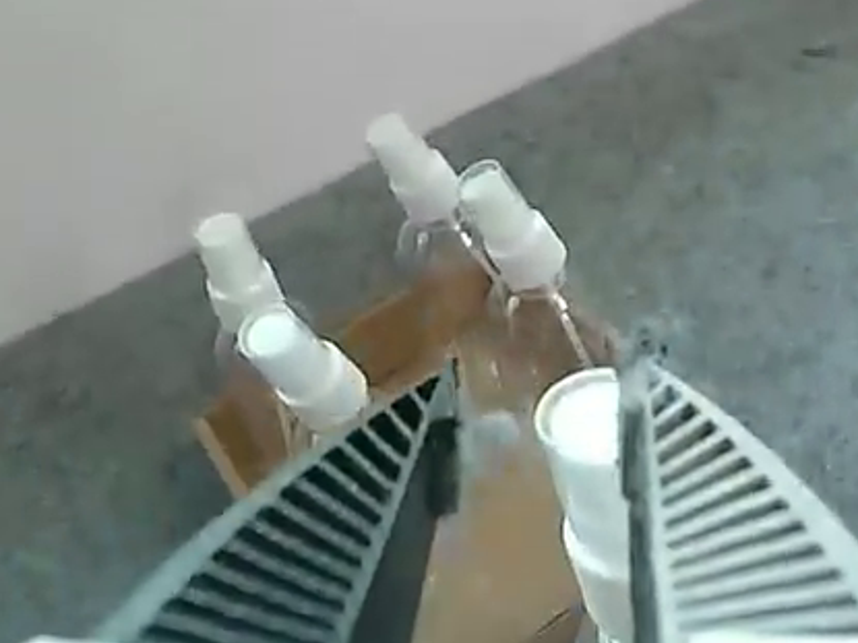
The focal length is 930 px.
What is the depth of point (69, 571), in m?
0.37
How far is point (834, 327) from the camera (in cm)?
40.8
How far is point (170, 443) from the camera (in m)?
0.41
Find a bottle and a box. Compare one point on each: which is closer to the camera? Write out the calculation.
Bottle: pixel (319, 385), depth ≈ 26.3 cm
Box: pixel (495, 627), depth ≈ 33.3 cm
Compare the depths: 26.3 < 33.3
Closer: bottle
